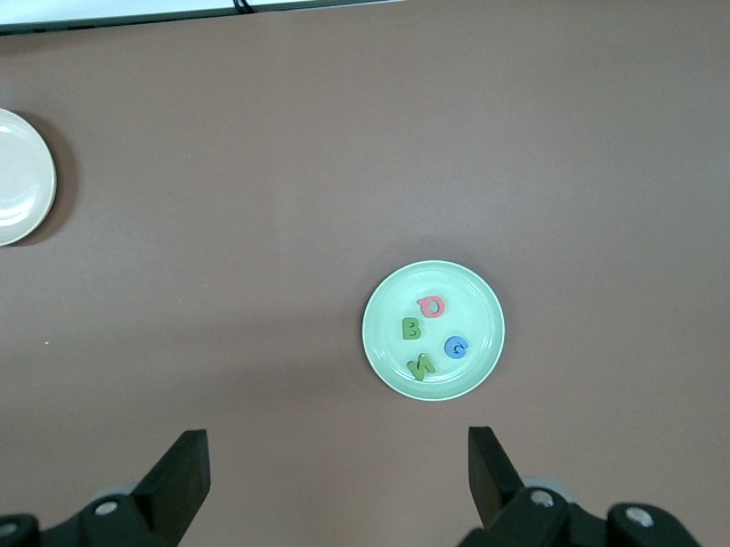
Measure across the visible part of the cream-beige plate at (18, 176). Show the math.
Physical span ≈ 15.6 cm
Edges: (28, 123), (28, 235)
Span in pixels = 235 - 123 = 112 px
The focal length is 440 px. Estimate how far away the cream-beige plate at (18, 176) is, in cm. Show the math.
Depth = focal length × physical span / span in pixels = 440 × 15.6 / 112 = 61.3 cm
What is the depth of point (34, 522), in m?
0.098
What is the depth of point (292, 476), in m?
0.656
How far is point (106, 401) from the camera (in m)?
0.659
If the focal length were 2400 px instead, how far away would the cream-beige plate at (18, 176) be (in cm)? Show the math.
Depth = focal length × physical span / span in pixels = 2400 × 15.6 / 112 = 334.3 cm
